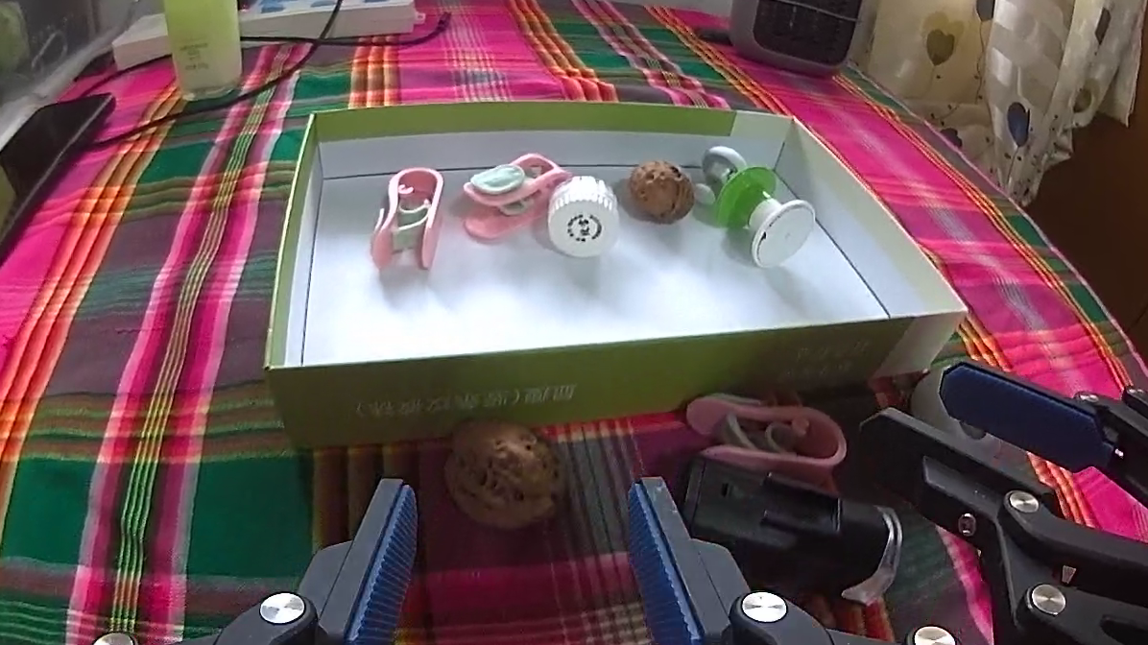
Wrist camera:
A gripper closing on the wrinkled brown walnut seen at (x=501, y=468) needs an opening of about 1.1 in.
